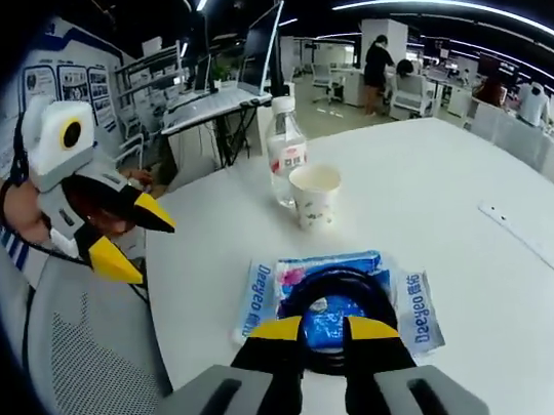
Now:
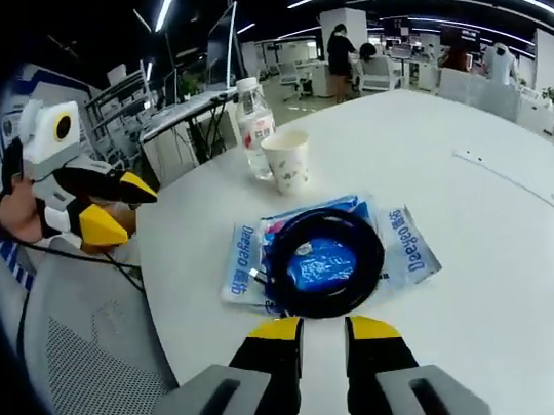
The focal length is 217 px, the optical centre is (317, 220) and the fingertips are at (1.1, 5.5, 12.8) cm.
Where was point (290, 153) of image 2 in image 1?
[319, 196]
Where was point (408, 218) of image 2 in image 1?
[425, 286]
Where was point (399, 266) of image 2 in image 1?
[407, 336]
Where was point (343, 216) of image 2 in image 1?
[362, 278]
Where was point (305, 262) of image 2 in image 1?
[318, 318]
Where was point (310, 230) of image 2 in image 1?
[328, 286]
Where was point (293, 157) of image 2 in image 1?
[322, 200]
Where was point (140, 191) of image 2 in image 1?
[156, 218]
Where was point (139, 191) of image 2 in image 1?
[154, 218]
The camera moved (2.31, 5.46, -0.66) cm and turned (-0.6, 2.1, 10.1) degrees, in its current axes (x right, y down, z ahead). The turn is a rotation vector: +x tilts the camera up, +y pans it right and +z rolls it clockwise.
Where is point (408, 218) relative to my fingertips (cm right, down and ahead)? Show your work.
In image 1: (425, 286)
Lens distortion: too large to triangulate
Depth by eye ≈ 23.2 cm
Right of the camera ≈ 10.3 cm
Down from the camera ≈ -0.2 cm
From the fingertips = (right, down, depth) - fingertips = (10.3, -0.2, 23.2) - (1.1, 5.5, 12.8) = (9.2, -5.7, 10.4) cm
Between the fingers? no
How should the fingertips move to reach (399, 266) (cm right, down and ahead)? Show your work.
In image 1: (407, 336)
Lens distortion: too large to triangulate
Depth by eye ≈ 19.8 cm
Right of the camera ≈ 8.0 cm
Down from the camera ≈ 4.5 cm
From the fingertips = (right, down, depth) - fingertips = (8.0, 4.5, 19.8) - (1.1, 5.5, 12.8) = (6.9, -1.0, 7.0) cm
Between the fingers? no
